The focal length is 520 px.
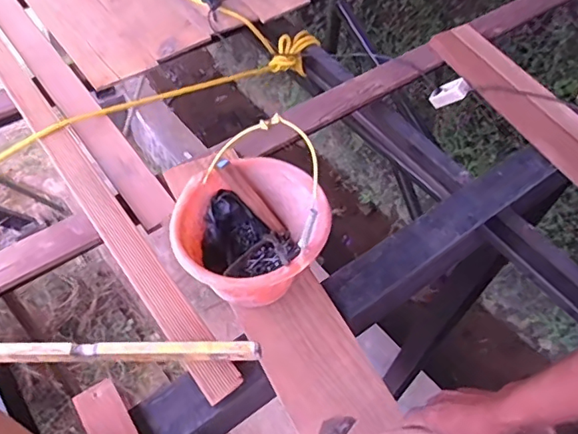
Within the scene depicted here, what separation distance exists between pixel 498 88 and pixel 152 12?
3.385ft

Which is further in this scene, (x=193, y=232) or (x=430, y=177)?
(x=430, y=177)

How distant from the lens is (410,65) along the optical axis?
152.4cm

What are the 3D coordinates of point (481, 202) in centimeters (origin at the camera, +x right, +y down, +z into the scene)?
(45.8, -3.6, 125.0)

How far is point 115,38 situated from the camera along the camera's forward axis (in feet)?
4.904

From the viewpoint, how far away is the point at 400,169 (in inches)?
79.53

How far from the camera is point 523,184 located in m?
1.242

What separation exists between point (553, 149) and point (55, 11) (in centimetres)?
146.4

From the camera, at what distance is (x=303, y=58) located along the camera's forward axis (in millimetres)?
1666

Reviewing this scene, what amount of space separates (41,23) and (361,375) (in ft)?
4.373

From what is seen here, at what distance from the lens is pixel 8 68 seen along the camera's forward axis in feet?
4.468

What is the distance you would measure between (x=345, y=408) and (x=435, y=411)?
35.2 cm

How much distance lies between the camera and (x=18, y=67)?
1.379 metres

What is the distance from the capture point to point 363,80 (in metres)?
1.506

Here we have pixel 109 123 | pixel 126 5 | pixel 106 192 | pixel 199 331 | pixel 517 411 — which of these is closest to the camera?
pixel 517 411

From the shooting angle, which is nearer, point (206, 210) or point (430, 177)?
point (206, 210)

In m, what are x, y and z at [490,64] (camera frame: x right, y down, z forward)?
(0.566, -0.429, 1.474)

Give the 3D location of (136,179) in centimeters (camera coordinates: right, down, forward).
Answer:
(-35.0, -8.6, 118.5)

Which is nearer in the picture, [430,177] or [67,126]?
[67,126]

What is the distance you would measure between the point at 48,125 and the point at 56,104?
11.6 centimetres

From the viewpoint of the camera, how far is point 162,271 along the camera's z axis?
1.024 metres

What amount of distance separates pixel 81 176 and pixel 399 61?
94.8 centimetres

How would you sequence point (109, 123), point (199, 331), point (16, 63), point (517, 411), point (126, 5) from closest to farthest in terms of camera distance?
1. point (517, 411)
2. point (199, 331)
3. point (109, 123)
4. point (16, 63)
5. point (126, 5)
